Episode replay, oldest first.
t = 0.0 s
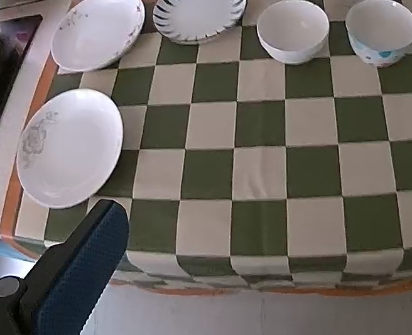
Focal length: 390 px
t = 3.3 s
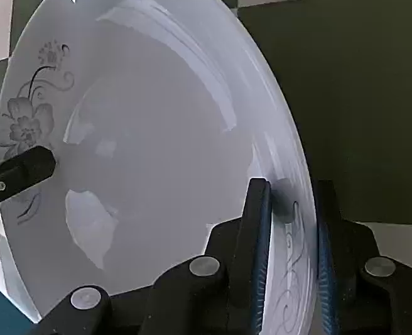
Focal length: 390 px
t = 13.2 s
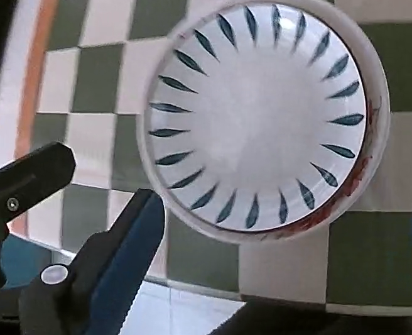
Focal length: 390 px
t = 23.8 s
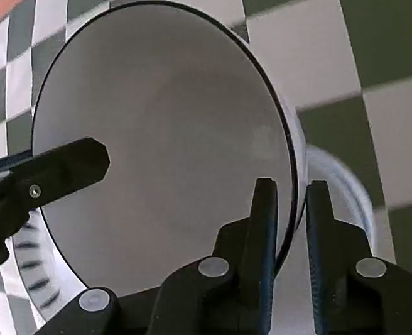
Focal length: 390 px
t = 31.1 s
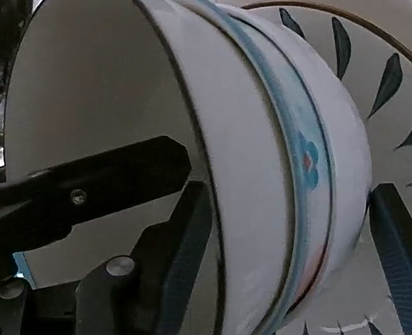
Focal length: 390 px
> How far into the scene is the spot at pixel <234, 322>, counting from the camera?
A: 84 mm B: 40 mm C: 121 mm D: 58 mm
A
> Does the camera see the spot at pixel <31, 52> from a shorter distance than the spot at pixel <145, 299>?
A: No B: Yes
A
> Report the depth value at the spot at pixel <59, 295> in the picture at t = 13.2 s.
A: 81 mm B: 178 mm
A
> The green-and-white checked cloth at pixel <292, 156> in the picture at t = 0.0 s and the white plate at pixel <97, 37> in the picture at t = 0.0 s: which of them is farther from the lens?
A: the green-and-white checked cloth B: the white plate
B
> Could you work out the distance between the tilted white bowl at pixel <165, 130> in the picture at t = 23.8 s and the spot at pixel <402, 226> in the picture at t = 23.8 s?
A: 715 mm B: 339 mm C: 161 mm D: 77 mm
C
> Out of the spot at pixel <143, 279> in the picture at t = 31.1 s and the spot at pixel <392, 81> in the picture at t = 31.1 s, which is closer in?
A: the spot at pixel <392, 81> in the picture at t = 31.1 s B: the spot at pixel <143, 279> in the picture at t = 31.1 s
B
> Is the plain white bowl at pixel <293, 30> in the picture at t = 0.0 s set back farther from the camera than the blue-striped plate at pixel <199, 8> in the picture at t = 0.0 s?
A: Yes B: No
B
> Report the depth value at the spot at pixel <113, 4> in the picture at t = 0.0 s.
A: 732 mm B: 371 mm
A
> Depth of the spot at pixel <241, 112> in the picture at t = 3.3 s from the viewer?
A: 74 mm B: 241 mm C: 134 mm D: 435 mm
C
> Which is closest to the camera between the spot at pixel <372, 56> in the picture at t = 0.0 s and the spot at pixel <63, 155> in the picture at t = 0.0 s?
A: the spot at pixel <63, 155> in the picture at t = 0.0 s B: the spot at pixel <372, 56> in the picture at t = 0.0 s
B
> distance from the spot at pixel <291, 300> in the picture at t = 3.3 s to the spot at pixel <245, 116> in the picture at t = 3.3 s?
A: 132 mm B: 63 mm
B
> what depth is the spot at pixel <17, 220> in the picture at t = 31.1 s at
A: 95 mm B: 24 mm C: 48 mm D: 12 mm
A
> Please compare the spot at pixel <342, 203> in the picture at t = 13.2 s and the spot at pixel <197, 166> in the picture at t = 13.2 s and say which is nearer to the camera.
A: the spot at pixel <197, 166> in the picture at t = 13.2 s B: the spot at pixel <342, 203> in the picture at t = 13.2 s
B
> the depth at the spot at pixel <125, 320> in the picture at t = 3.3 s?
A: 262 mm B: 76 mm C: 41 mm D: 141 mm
B
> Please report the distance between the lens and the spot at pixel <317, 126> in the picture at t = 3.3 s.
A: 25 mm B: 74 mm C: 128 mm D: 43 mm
C
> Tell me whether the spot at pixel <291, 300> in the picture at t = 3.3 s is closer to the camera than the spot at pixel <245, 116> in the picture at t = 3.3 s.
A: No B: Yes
B
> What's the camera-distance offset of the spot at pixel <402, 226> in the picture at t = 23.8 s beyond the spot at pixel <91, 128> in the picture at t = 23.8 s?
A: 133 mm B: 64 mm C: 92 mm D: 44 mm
B
